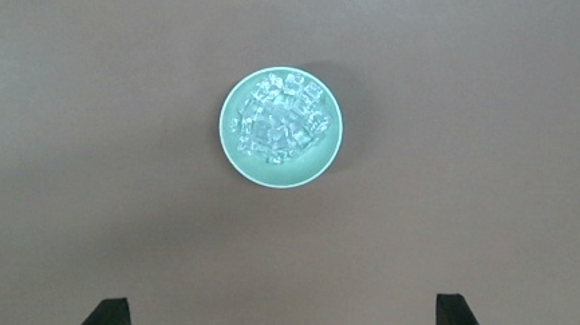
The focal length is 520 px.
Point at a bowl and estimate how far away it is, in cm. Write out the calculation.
Position in the image: (283, 129)
Edge pixels: (219, 127), (343, 127)
Size in pixels = 343 - 219 = 124 px
Physical size ≈ 13.8 cm
Depth = focal length * physical size / size in pixels = 520 * 13.8 / 124 = 57.9 cm
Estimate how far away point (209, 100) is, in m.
0.617
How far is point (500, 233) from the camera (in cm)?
64.1
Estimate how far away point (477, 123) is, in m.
0.621
